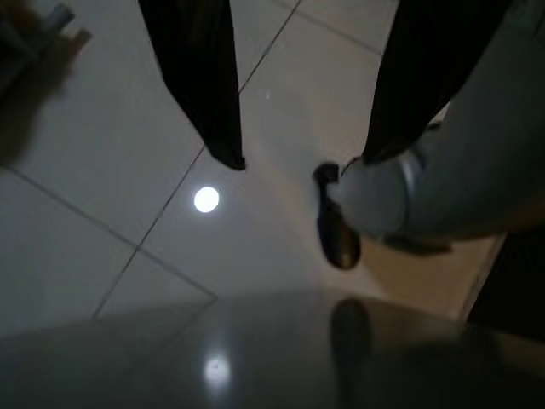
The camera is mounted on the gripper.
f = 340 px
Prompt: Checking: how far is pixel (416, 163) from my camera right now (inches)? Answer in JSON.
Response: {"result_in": 9.5}

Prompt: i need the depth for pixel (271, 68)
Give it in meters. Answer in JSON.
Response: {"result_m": 0.638}

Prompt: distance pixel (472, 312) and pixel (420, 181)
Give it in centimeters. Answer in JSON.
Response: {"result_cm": 50.2}

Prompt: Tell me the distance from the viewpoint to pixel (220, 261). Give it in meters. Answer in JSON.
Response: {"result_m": 0.611}

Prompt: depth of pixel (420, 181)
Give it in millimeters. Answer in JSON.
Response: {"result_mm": 230}

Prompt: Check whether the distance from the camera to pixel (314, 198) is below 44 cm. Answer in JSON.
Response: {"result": false}

